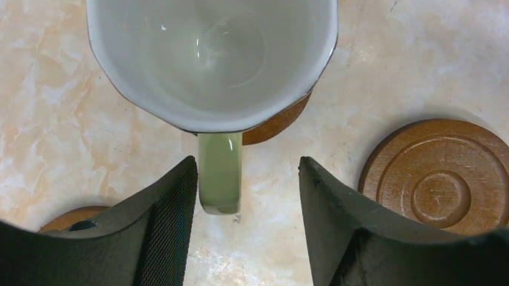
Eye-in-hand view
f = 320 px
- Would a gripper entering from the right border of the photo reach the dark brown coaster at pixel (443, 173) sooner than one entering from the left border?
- yes
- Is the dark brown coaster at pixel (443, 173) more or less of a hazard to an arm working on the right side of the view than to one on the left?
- more
